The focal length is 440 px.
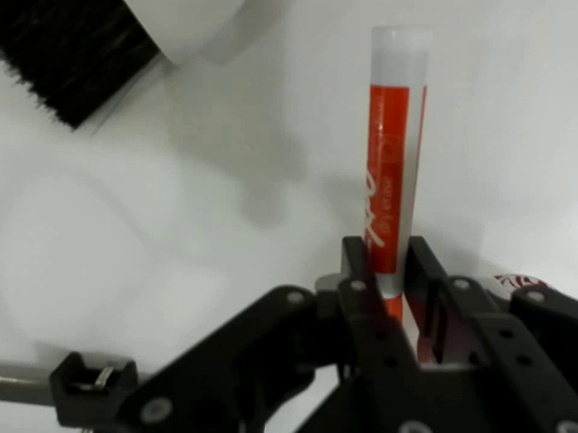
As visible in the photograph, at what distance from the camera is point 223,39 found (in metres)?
0.192

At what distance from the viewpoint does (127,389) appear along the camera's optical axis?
26.3cm

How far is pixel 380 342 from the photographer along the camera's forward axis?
94mm

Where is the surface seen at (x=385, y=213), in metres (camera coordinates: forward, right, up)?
(0.148, 0.032, 0.001)

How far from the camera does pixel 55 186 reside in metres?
0.225

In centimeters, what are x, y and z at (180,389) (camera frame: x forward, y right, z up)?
(8.7, -2.1, -3.4)

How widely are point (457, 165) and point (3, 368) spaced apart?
0.289m

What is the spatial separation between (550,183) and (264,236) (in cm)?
14.4

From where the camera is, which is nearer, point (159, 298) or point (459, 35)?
point (459, 35)

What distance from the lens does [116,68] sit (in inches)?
7.27

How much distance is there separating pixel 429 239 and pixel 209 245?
115 millimetres

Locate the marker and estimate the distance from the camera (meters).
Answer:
[392,162], 0.140 meters

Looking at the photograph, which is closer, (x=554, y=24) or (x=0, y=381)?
(x=554, y=24)

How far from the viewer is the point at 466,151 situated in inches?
8.18

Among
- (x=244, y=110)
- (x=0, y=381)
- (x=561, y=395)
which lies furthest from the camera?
(x=0, y=381)

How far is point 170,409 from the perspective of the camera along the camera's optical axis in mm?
83

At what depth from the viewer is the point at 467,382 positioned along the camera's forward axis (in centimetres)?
9.0

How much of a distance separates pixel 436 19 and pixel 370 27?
0.028m
